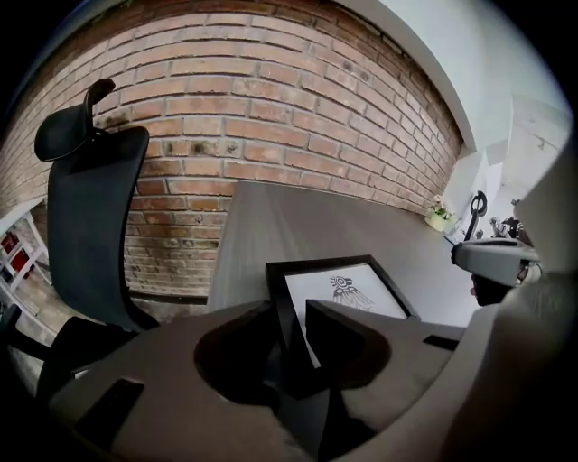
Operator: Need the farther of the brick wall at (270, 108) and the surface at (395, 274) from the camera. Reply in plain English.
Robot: I'd go with the brick wall at (270, 108).
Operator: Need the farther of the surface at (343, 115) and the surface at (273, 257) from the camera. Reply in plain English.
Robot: I'd go with the surface at (343, 115).
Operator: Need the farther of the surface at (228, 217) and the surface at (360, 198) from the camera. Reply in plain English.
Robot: I'd go with the surface at (360, 198).
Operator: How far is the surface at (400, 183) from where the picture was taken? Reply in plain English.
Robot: I'd estimate 0.550 m.
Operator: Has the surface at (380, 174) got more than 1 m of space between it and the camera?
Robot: No
